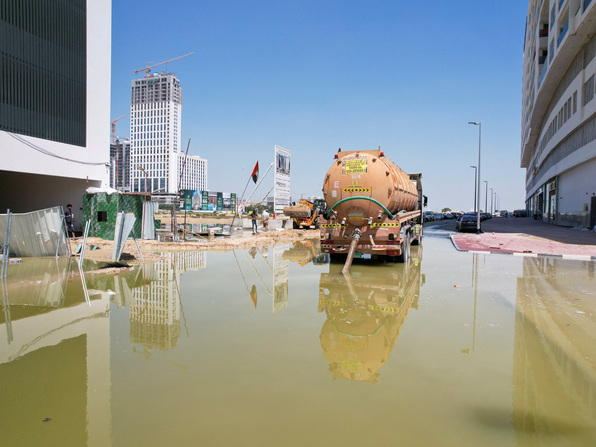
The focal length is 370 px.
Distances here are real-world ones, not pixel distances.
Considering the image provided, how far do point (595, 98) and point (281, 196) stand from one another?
82.4 ft

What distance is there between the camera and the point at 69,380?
406 centimetres

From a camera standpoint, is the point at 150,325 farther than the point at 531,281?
No

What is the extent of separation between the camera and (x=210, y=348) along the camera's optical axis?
498cm

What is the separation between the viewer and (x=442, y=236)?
25.5 m

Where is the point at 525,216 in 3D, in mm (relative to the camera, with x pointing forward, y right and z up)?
(76096, 47572, 1451)

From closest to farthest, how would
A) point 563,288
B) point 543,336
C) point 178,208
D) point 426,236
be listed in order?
point 543,336
point 563,288
point 426,236
point 178,208

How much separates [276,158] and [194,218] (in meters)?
28.5

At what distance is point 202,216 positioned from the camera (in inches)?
2355

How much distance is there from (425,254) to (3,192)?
24.3 metres

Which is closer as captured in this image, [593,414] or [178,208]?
[593,414]

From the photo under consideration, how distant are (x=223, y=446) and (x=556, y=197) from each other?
160 ft

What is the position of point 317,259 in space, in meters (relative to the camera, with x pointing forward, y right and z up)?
(14.04, 0.74, -1.35)

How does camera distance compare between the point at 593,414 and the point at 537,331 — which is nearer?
the point at 593,414

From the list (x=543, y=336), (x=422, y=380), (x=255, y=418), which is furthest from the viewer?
(x=543, y=336)

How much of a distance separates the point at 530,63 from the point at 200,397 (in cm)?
7016

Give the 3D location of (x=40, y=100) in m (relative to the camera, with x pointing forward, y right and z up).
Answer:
(18.56, -12.64, 6.04)

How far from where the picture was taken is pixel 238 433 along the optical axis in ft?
10.3

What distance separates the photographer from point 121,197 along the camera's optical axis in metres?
17.9

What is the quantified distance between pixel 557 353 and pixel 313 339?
10.6 ft

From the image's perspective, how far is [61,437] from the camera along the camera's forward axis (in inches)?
122

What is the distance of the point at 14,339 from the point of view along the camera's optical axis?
17.4 feet

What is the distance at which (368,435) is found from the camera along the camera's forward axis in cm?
307
